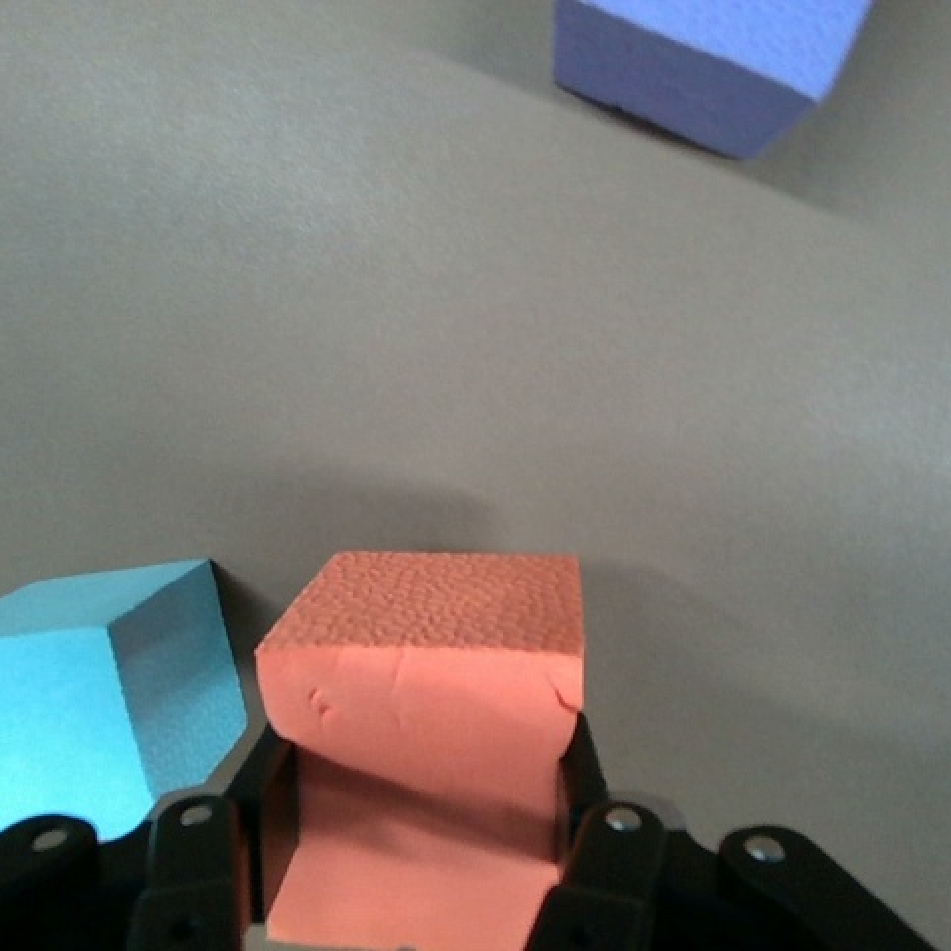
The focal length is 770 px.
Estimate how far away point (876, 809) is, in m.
0.240
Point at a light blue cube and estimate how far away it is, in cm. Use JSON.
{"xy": [82, 698], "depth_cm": 19.3}
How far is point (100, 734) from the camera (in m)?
0.195
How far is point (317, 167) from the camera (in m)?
0.223
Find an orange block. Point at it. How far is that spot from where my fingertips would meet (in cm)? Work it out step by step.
Where the fingertips would meet: pixel (429, 774), depth: about 16.4 cm
Orange block: pixel (421, 674), depth: about 13.2 cm
Forward = object depth - fingertip depth = 13.2 - 16.4 = -3.2 cm
Right of the fingertips: about 0.1 cm
Down from the fingertips: about -3.0 cm
Distance = sqrt(forward^2 + right^2 + down^2) = sqrt((-3.2)^2 + 0.1^2 + (-3.0)^2) = 4.4 cm
